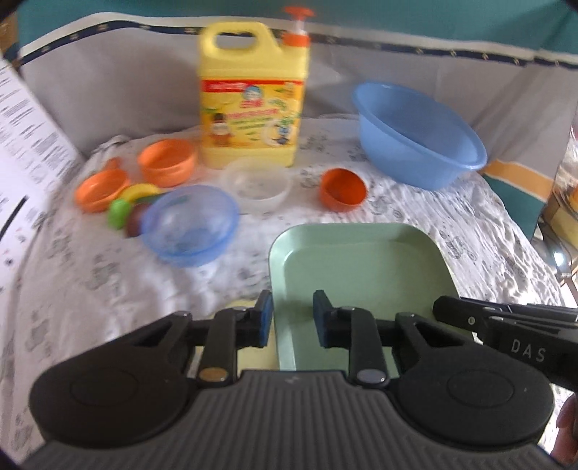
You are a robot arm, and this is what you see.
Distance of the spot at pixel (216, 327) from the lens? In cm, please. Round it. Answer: Around 9 cm.
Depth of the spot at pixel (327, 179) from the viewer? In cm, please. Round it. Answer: The depth is 37 cm.
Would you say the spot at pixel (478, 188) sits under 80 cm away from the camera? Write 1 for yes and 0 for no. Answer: 1
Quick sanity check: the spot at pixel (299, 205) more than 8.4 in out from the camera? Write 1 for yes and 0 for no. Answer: 1
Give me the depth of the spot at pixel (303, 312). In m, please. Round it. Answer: Close to 0.16 m.
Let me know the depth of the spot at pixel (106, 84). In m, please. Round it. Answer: The camera is 0.39 m from the spot at pixel (106, 84).
